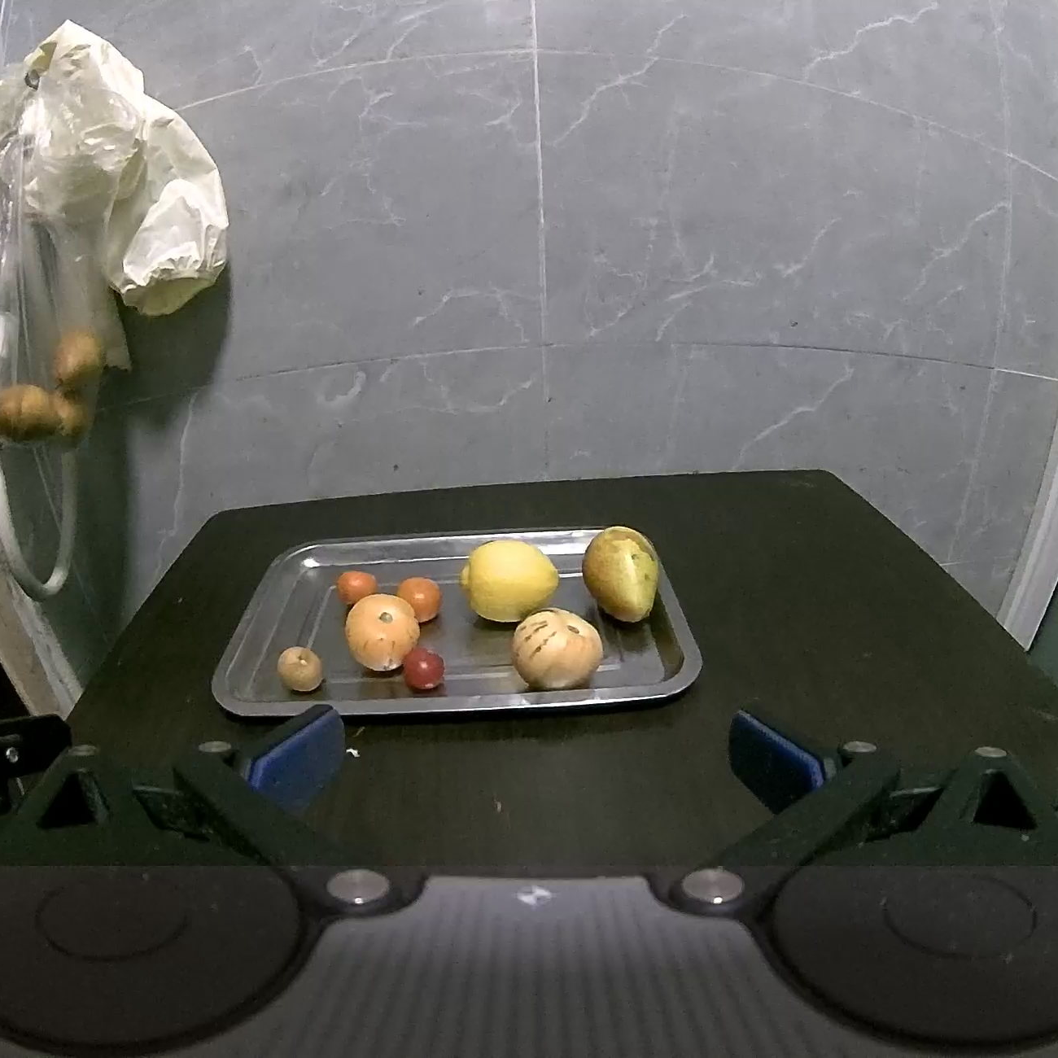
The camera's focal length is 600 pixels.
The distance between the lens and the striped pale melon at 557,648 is 307 mm.
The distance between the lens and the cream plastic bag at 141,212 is 375 mm.
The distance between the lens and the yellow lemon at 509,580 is 366 mm.
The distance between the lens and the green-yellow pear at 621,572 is 368 mm.
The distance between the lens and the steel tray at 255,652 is 361 mm.
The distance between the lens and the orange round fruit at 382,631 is 335 mm.
